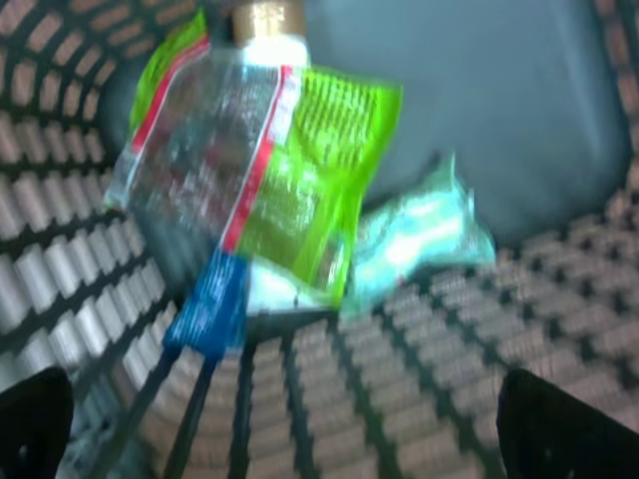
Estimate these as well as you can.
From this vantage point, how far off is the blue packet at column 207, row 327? 302 mm.
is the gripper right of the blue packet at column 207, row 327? Yes.
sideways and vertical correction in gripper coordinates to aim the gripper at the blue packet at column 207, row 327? Left by 50 mm; down by 115 mm.
